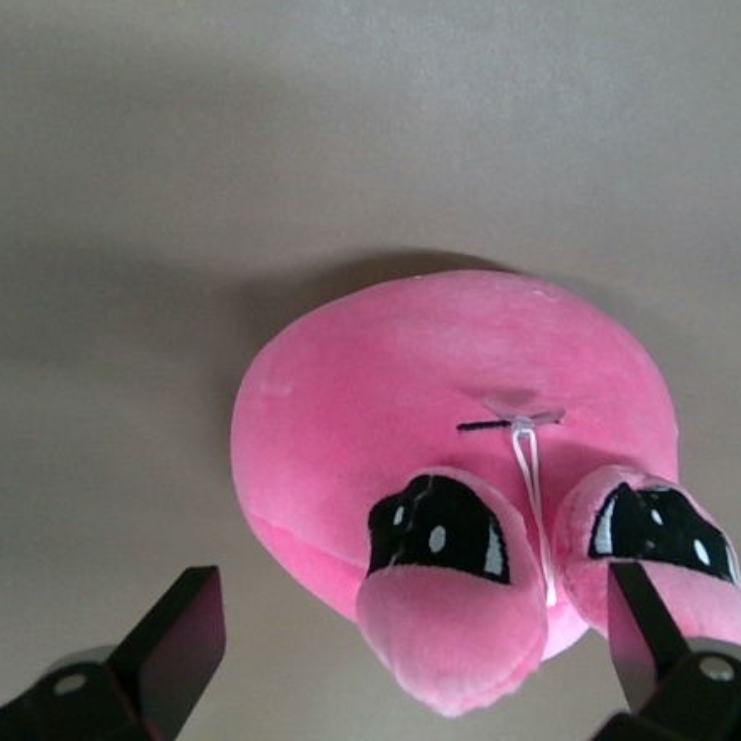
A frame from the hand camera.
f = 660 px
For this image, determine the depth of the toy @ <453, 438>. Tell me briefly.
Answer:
In camera coordinates, the toy @ <453, 438> has a depth of 20.4 cm.
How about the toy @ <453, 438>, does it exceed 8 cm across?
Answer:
yes
